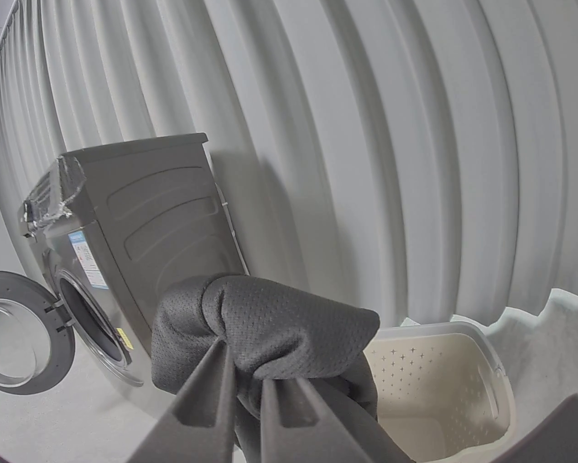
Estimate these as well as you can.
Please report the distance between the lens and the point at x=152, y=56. About 65 cm
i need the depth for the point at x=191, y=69 About 63 cm
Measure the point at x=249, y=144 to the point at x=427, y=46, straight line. About 61 cm
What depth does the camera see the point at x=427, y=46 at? About 49 cm
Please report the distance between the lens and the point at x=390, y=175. About 66 cm
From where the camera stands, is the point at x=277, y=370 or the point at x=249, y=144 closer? The point at x=277, y=370
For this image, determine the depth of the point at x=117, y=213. About 35 cm
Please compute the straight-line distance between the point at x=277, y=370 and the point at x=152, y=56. About 104 cm
